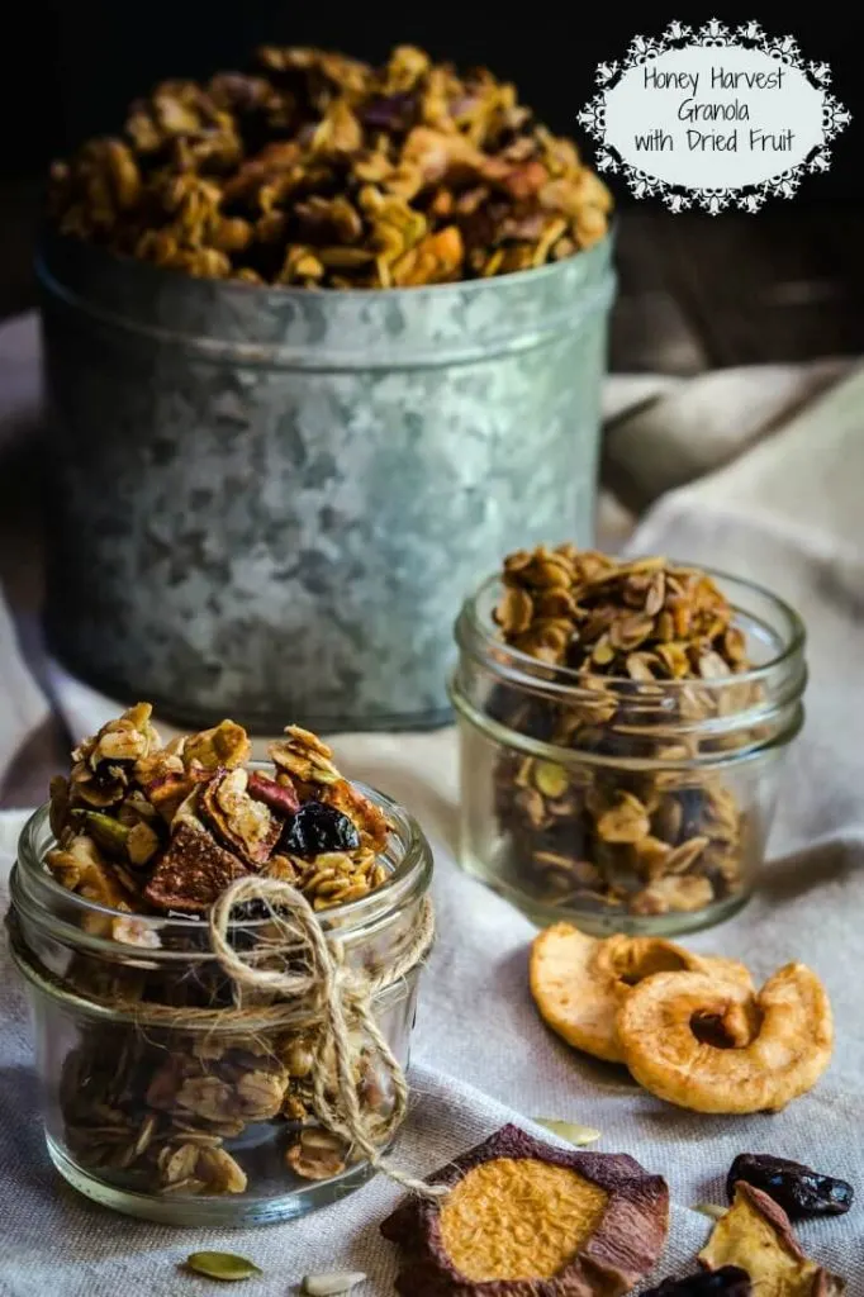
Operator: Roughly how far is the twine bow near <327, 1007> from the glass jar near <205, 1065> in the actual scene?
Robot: It's about 23 mm.
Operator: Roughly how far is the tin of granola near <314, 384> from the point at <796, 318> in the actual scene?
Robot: It's about 252 mm.
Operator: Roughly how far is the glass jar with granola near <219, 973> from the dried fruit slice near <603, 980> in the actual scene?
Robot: It's about 110 mm.
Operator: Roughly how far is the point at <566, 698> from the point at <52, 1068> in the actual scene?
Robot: It's about 143 mm.
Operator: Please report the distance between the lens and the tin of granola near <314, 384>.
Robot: Somewhere near 621 mm.
